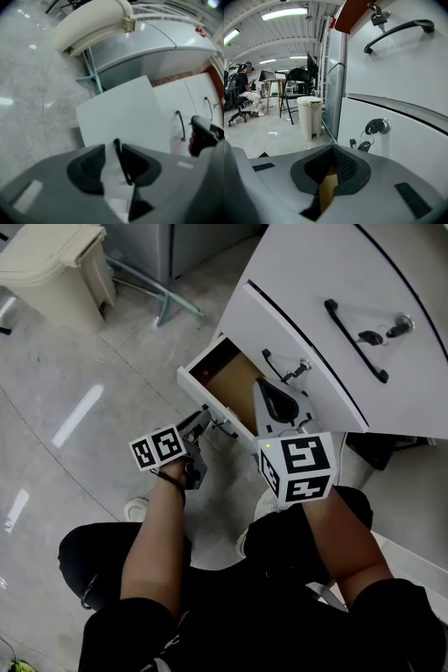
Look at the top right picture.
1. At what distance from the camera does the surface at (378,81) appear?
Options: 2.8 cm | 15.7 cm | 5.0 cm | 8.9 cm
8.9 cm
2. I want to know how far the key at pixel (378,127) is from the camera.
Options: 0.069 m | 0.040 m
0.069 m
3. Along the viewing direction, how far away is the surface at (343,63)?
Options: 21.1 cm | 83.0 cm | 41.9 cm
41.9 cm
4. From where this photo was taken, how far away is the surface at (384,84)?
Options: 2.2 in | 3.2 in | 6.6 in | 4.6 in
3.2 in
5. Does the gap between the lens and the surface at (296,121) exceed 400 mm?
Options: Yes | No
Yes
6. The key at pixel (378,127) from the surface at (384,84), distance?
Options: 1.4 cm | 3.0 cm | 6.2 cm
6.2 cm
